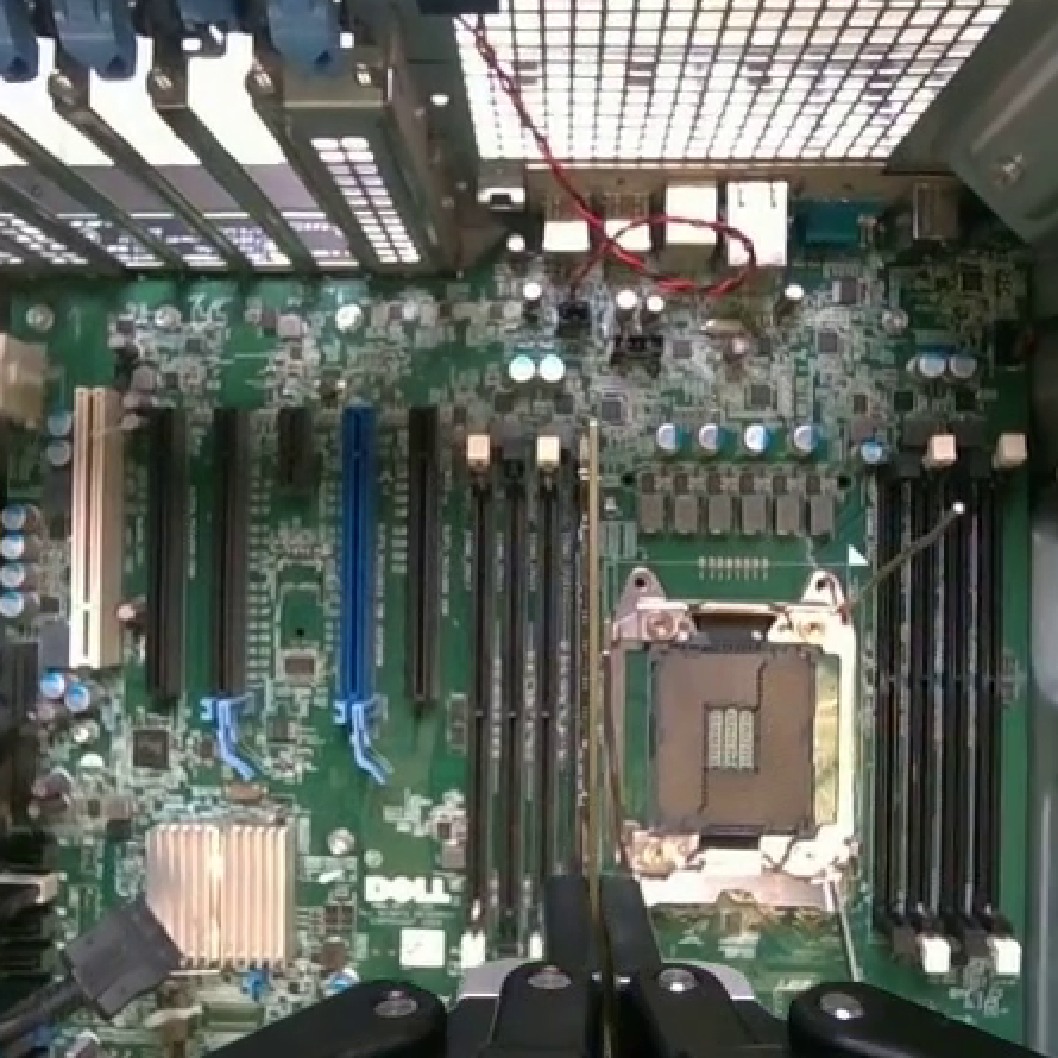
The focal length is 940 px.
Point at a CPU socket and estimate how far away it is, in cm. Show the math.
Pixel: (733, 697)
Opposite edges: (730, 896), (734, 602)
Span in the image = √((734 − 730)² + (896 − 602)²) = 294 px
Physical span ≈ 8.9 cm
Distance = focal length × physical span ÷ span in the image = 940 × 8.9 ÷ 294 = 28.5 cm
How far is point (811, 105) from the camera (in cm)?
22.8
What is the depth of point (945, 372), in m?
0.29
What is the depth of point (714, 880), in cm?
28.4
